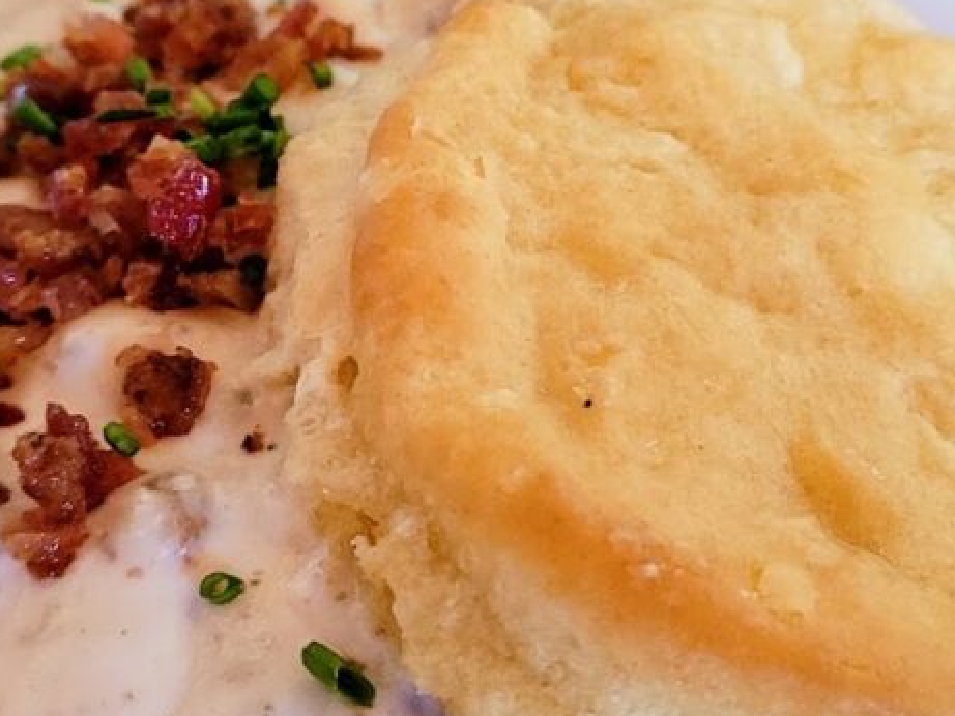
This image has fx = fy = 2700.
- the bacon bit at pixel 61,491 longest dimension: 0.5 inches.
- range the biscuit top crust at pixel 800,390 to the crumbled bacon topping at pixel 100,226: 2.8 inches.
